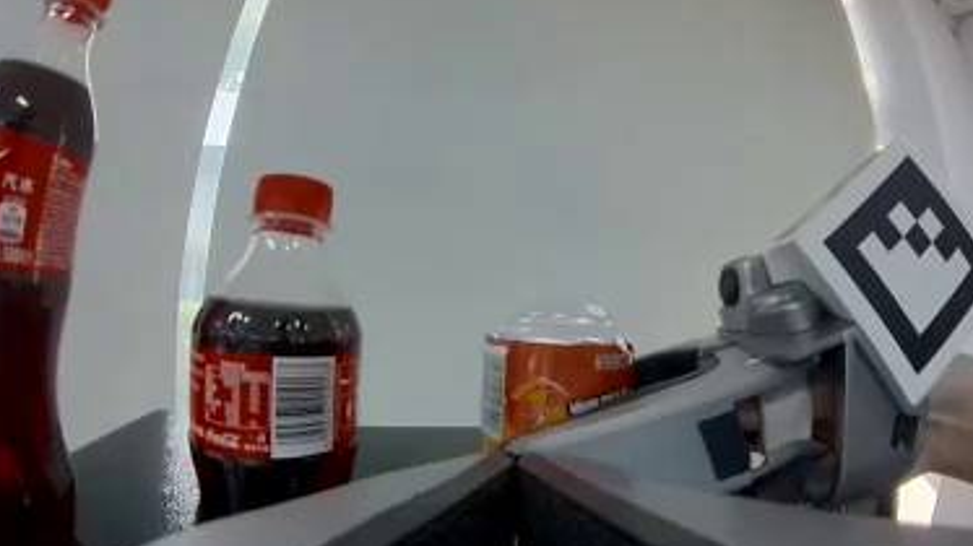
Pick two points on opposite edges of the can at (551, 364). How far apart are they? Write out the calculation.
Real size ≈ 5.7 cm
Edges: (483, 390), (622, 339)
Apparent size = √((622 - 483)² + (390 - 339)²) = 148 px
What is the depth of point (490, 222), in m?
0.616
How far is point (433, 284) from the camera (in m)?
0.583
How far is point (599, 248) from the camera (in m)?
0.667
